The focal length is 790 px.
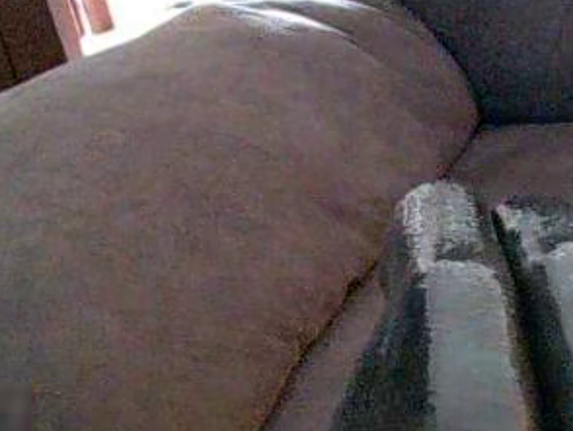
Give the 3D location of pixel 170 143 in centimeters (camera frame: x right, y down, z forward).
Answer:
(-6.5, -4.1, 46.5)

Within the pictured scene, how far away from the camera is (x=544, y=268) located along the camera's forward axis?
0.071 metres

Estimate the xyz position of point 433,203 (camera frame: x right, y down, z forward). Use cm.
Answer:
(1.6, -0.1, 8.2)

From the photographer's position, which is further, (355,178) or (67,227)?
(355,178)

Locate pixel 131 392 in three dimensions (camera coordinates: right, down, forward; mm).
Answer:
(-68, 80, 367)

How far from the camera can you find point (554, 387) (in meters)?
0.060

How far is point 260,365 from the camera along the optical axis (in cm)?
41.8

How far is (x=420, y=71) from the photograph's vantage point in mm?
652

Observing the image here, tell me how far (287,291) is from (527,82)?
1.133 ft

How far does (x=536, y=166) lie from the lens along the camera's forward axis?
23.18 inches

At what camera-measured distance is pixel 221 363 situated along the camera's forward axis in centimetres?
39.9

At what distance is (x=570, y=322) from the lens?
6.3cm

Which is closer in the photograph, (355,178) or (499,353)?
(499,353)

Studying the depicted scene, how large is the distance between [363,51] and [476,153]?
0.420ft

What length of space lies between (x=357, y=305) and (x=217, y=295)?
4.32 inches

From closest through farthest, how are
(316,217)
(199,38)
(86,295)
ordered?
(86,295), (316,217), (199,38)

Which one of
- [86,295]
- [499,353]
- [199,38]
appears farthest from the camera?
[199,38]

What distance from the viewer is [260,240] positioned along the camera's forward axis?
1.463ft

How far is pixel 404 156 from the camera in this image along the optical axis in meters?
0.579

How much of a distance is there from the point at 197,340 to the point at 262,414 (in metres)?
0.059

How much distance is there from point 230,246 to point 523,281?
36.5 centimetres

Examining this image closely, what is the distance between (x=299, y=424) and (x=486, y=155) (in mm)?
312

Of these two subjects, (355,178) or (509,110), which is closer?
(355,178)
